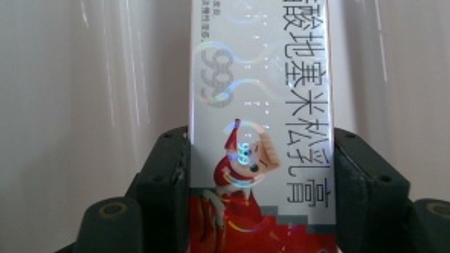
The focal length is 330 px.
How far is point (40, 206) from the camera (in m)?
0.187
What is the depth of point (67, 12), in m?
0.190
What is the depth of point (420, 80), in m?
0.205
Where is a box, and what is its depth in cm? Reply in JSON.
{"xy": [261, 200], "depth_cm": 8.9}
